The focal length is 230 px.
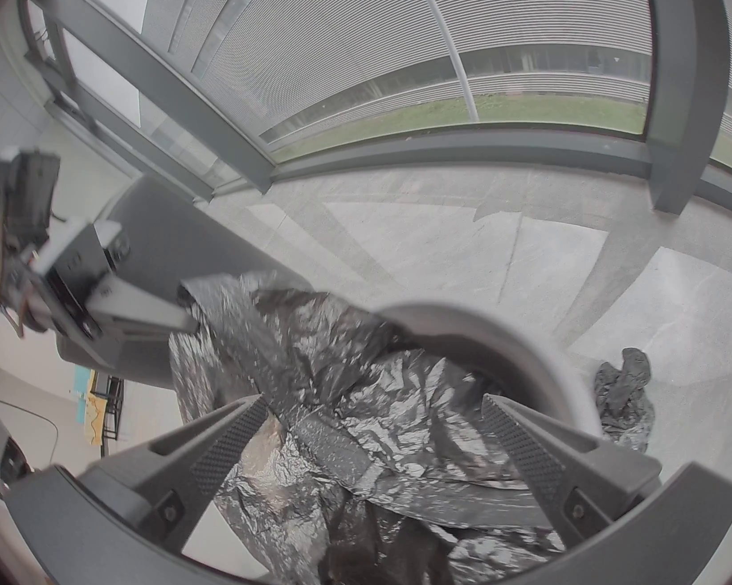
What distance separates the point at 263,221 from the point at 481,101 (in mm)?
908

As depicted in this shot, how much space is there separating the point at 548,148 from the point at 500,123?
0.138 m

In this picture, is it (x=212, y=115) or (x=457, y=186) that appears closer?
(x=457, y=186)

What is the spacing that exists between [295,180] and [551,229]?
97.7 cm

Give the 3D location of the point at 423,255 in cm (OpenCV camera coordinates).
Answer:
(11.6, -7.4, 45.3)

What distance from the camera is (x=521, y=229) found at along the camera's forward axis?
0.361 meters

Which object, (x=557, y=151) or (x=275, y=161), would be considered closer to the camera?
(x=557, y=151)

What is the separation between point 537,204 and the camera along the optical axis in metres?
0.358

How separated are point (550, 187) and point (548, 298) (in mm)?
239

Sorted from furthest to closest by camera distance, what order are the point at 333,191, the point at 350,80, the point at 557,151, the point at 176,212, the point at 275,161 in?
1. the point at 275,161
2. the point at 333,191
3. the point at 350,80
4. the point at 557,151
5. the point at 176,212

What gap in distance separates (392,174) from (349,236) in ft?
0.730

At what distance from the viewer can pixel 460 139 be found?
46.8cm

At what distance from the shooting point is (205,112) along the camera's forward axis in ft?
2.421

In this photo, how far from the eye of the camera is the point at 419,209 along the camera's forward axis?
0.506 metres

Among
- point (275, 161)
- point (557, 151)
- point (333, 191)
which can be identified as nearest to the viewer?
point (557, 151)

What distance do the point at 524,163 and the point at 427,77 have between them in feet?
0.965

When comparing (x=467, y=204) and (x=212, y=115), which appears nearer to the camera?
(x=467, y=204)

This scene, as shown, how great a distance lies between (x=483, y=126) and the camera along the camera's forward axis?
0.441 m

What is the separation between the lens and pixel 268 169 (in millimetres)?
1064

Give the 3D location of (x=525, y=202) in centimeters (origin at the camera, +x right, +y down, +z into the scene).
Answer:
(31.1, -17.3, 37.3)

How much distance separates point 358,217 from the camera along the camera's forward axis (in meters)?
0.605

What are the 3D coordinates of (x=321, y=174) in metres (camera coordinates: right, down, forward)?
(-0.174, -0.459, 0.832)

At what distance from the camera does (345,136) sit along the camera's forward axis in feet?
2.308
